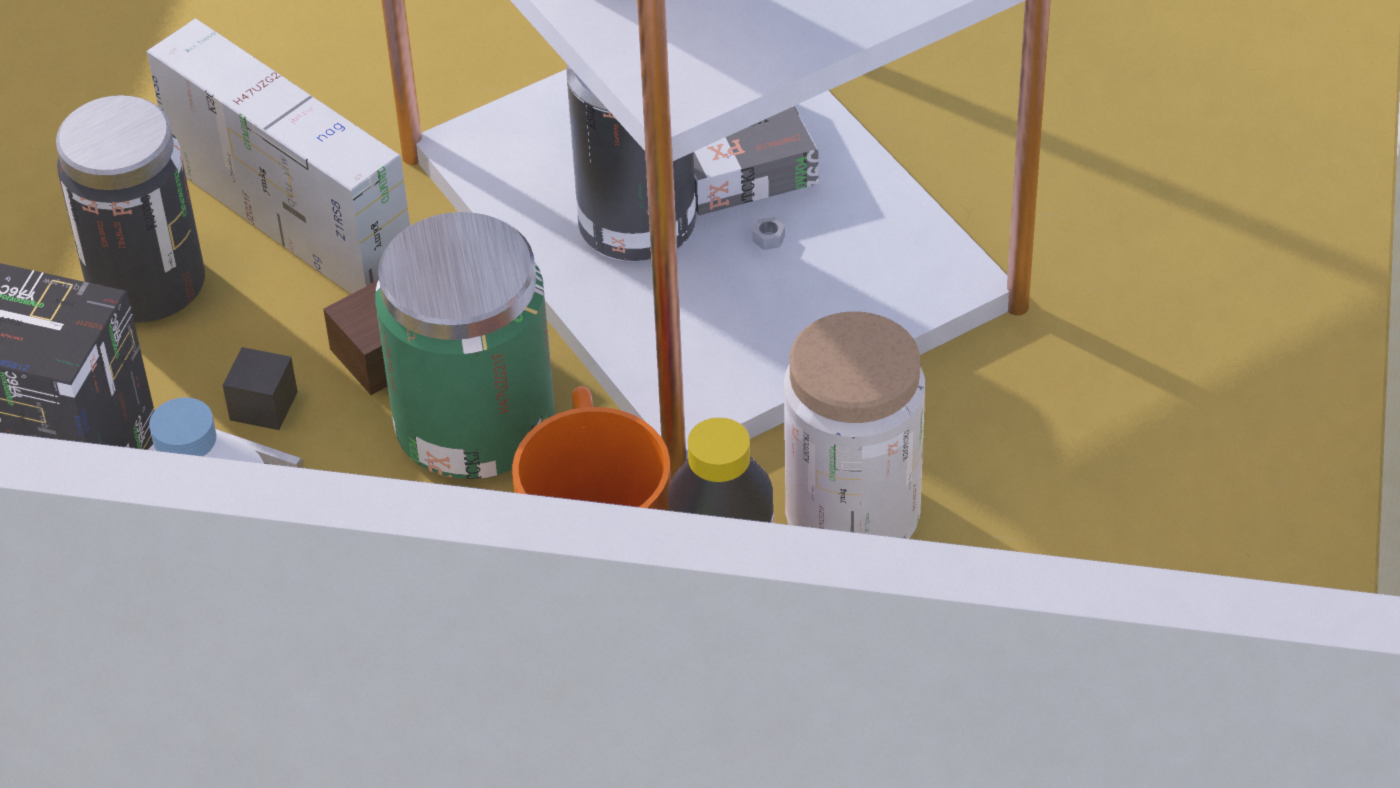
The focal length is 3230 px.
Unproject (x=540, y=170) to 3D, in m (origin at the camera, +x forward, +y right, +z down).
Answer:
(1.840, -0.091, -0.127)

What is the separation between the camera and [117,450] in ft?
3.085

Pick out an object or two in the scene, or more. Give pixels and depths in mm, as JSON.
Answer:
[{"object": "nut", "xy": [768, 227], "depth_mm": 1800}]

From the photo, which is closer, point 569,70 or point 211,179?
point 569,70

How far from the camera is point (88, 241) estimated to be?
5.722 ft

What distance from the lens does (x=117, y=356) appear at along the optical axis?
1.586m

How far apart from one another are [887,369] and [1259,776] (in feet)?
2.199

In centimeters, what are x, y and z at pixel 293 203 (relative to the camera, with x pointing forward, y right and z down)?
(178.5, -22.5, -10.5)

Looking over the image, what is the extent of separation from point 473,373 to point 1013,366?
0.306m

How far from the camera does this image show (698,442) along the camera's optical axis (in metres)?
1.554

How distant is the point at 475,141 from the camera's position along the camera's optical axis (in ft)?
6.094

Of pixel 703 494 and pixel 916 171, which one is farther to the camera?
pixel 916 171

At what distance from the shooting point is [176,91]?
180.8cm

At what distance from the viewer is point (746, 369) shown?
173.5 cm

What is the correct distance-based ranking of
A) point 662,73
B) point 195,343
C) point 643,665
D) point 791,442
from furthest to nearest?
point 195,343 > point 791,442 > point 662,73 > point 643,665

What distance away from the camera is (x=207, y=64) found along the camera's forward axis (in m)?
1.795

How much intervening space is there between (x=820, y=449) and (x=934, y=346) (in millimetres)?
184

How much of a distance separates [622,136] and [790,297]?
13.6 centimetres
